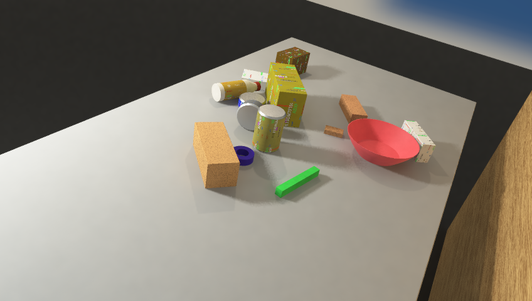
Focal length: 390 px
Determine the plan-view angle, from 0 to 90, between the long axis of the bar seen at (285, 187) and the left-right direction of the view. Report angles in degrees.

46

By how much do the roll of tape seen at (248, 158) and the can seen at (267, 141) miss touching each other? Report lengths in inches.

1.1

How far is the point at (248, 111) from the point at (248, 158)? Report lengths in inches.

6.6

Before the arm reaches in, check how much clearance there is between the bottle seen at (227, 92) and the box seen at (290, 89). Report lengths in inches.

0.8

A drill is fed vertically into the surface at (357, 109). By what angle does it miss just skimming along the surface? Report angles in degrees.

90

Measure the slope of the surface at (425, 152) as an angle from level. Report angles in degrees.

90

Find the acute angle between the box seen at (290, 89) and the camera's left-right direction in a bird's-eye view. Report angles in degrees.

84

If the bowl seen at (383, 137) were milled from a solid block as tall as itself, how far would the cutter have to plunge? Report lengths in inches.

2.0

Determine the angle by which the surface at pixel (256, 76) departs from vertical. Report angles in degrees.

89

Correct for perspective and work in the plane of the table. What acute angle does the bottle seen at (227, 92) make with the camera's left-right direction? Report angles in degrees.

36

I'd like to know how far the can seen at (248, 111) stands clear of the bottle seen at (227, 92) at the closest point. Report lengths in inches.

4.3

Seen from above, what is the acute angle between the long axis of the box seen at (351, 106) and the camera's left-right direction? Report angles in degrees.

85

